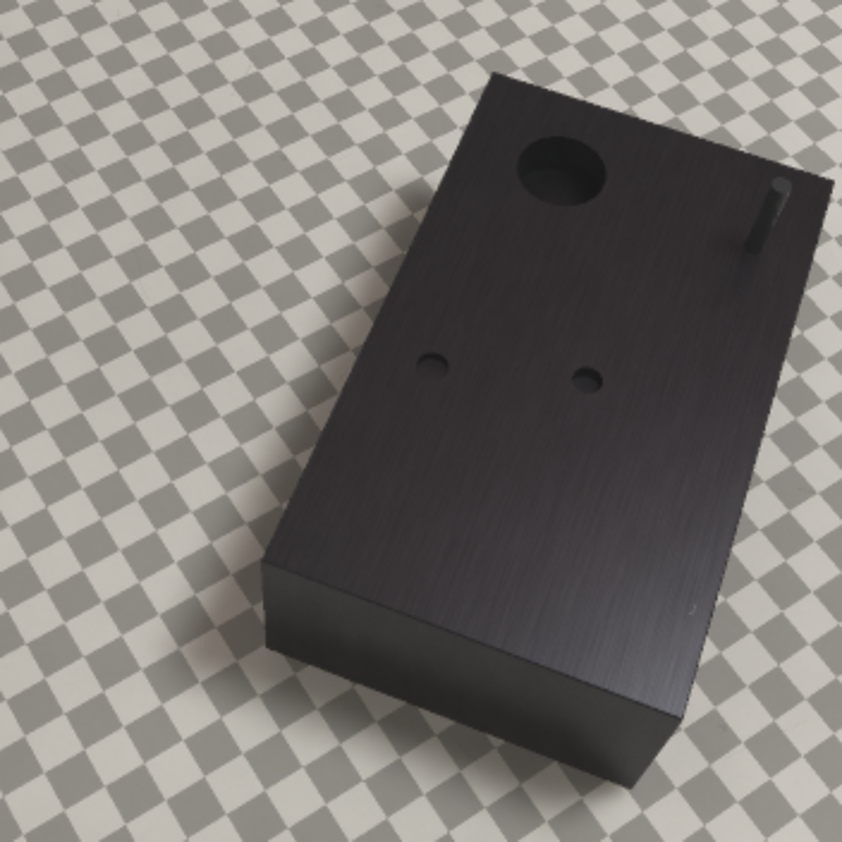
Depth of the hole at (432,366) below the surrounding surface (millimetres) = 3
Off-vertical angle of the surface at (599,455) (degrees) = 90
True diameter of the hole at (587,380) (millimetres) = 8
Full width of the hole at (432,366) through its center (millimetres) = 9
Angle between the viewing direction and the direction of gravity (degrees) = 30
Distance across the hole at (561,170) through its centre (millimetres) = 25
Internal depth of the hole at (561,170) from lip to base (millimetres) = 14
